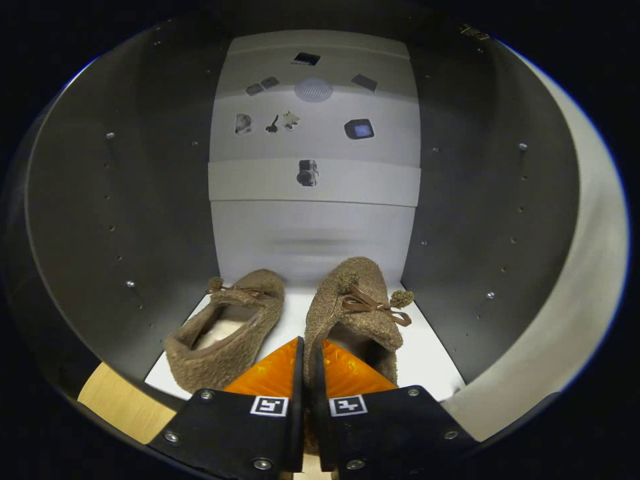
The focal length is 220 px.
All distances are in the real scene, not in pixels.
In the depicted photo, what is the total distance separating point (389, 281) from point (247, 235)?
26.9 cm

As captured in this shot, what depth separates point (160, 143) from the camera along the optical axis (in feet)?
0.582

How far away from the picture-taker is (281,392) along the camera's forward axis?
0.071 m

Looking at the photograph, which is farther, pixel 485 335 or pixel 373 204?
pixel 373 204

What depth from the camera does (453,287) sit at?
0.226m

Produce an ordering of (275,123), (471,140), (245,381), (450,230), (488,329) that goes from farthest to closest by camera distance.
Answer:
(275,123) → (450,230) → (471,140) → (488,329) → (245,381)

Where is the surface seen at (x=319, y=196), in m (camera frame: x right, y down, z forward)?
(-0.001, -0.077, 0.331)

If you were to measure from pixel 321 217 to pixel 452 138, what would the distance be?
0.240m

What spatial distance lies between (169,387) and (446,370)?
31.1cm

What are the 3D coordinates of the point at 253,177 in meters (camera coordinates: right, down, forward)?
(-0.103, -0.114, 0.318)

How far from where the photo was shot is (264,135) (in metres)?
0.300

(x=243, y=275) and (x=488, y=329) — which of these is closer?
(x=488, y=329)

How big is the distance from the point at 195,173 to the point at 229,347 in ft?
0.901

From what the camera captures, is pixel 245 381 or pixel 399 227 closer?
pixel 245 381

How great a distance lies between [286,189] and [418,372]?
0.338 m

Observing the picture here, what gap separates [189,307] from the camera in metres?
0.261

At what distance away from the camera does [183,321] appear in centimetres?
24.1

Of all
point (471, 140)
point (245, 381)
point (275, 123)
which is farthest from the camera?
point (275, 123)

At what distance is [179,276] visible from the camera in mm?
245

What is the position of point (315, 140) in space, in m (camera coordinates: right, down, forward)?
(-0.006, -0.177, 0.306)

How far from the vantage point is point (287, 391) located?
7.3 centimetres

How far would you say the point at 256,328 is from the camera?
18.1 centimetres

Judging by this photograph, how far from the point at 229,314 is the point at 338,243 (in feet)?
0.685
